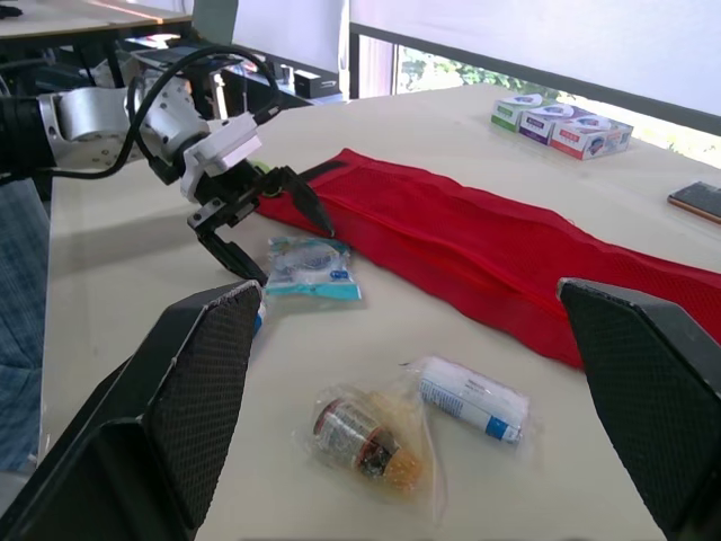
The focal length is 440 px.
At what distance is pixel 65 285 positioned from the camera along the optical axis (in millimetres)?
363

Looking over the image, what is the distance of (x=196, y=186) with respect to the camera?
0.34 m

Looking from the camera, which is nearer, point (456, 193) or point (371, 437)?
point (371, 437)

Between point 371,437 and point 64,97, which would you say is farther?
point 64,97

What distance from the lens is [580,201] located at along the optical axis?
483 mm

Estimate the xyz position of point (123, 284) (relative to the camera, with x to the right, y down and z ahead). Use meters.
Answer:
(-0.199, 0.010, 0.362)

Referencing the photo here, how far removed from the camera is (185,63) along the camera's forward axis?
1.082ft

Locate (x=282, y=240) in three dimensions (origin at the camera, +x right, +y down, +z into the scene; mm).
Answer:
(-75, -30, 406)

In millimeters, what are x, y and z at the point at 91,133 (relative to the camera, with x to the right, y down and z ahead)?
(-216, -111, 346)

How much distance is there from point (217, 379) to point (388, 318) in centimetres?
25.9

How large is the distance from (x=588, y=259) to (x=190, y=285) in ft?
1.10

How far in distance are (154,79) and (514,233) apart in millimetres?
331

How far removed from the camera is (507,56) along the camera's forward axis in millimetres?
887

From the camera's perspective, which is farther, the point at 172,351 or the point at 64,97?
the point at 64,97

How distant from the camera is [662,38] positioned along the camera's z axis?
0.67 m

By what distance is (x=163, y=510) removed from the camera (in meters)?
0.06

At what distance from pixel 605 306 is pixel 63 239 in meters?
0.47

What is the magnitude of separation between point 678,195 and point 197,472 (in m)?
0.57

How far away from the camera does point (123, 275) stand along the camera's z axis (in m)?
0.37

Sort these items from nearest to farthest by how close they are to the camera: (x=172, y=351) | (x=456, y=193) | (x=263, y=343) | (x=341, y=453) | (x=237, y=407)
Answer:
1. (x=172, y=351)
2. (x=237, y=407)
3. (x=341, y=453)
4. (x=263, y=343)
5. (x=456, y=193)

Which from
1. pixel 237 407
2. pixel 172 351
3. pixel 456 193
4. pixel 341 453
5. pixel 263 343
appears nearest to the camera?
pixel 172 351

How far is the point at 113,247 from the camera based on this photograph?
40.2 cm

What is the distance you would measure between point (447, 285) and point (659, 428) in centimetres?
28.6
